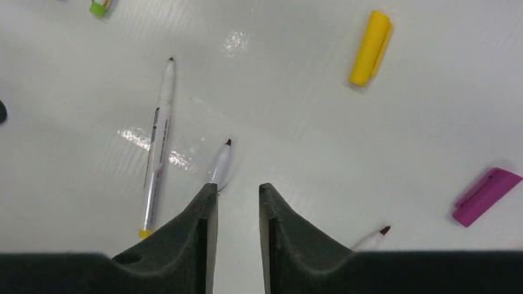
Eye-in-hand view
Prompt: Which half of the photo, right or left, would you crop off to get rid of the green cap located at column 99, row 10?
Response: left

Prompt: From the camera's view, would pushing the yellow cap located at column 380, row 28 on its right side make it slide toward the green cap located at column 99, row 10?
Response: yes

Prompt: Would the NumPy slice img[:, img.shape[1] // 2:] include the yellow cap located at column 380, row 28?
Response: yes

